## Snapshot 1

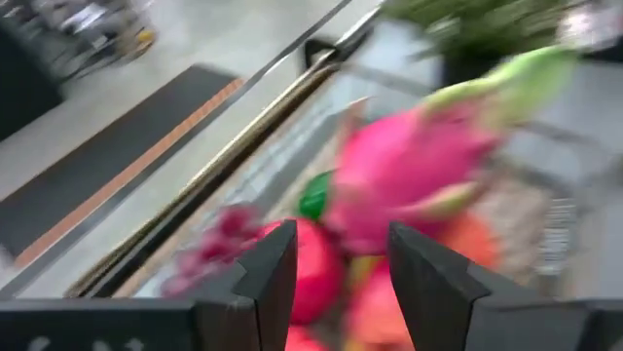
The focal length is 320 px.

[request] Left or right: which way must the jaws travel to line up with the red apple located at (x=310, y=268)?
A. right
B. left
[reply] B
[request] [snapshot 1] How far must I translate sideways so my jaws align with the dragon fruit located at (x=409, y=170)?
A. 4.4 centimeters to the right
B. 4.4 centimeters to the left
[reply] A
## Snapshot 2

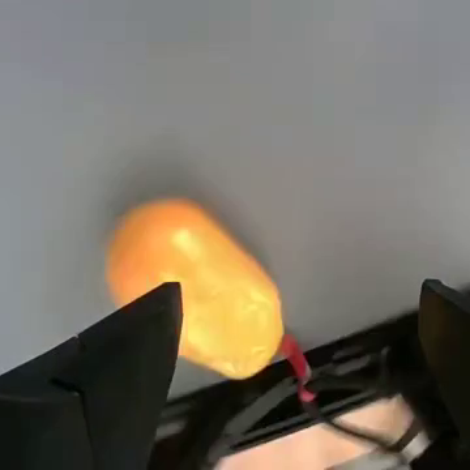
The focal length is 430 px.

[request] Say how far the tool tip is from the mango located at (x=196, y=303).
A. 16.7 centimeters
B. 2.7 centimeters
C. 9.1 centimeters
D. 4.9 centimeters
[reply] C
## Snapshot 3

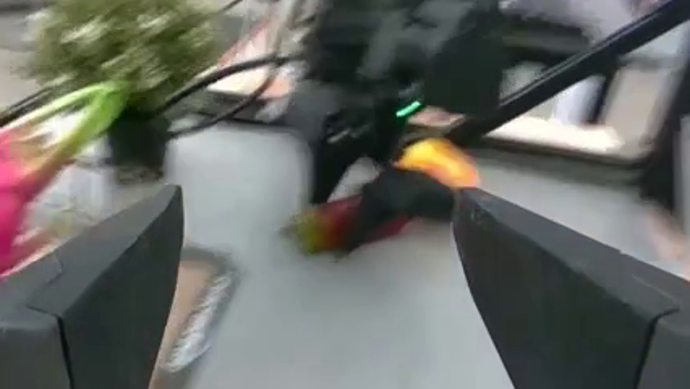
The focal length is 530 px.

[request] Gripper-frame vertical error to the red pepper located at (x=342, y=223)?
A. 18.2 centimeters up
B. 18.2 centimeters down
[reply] B
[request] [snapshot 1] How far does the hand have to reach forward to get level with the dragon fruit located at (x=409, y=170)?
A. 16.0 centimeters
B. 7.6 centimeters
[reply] B
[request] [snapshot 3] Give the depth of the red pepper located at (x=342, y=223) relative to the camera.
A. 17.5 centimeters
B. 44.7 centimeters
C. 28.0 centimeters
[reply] B
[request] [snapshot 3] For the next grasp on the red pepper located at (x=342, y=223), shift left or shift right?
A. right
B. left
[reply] A
